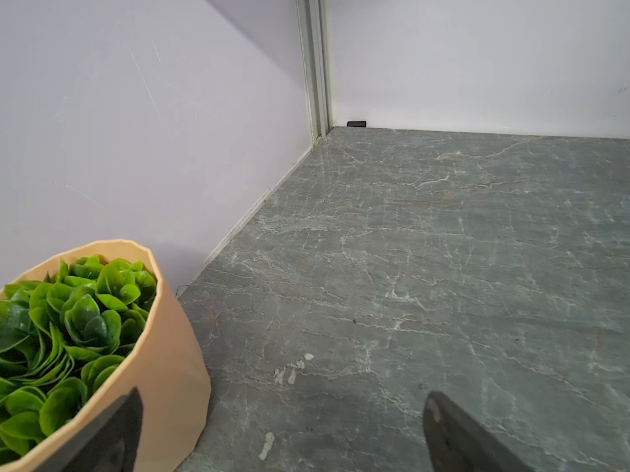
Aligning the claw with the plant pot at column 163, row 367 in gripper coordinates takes 6.0 centimetres left and 3.7 centimetres down.
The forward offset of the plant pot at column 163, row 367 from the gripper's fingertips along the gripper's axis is 5.3 centimetres.
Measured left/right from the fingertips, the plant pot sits 6.0 centimetres left.
